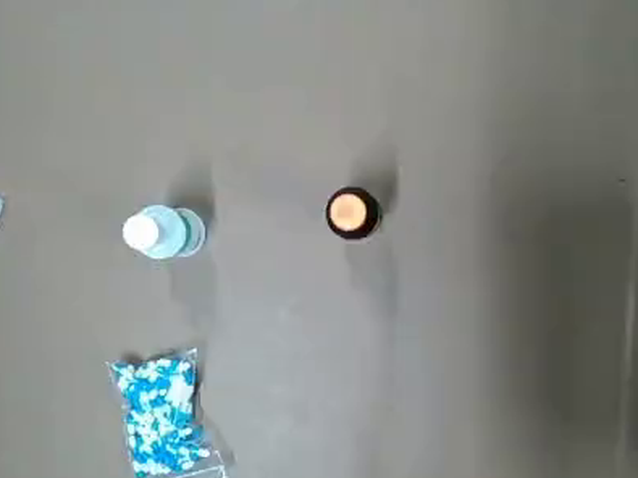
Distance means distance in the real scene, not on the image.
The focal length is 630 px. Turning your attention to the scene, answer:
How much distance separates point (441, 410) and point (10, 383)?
0.431 meters

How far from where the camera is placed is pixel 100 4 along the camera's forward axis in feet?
2.090

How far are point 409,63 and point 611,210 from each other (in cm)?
23.5

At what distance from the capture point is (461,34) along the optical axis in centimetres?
59.0

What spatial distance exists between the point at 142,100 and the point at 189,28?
81 millimetres

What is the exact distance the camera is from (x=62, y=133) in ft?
2.110

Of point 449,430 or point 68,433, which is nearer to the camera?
point 449,430

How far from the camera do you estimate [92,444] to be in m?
0.641

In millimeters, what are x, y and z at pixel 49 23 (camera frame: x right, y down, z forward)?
(-250, -200, 644)

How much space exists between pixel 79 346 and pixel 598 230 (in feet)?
1.698

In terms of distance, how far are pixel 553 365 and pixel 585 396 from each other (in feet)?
0.146

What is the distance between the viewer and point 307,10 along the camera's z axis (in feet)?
2.001

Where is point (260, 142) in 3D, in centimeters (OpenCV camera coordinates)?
(-5.3, -8.9, 61.7)

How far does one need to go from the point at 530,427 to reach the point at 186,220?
1.248ft

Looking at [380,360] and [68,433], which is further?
[68,433]

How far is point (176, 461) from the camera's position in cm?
62.0

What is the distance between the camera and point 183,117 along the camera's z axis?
62.7 cm

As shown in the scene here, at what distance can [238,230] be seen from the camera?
62.0 cm

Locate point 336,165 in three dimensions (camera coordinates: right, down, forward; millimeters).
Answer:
(18, -68, 606)

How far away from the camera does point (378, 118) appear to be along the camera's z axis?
0.601 meters
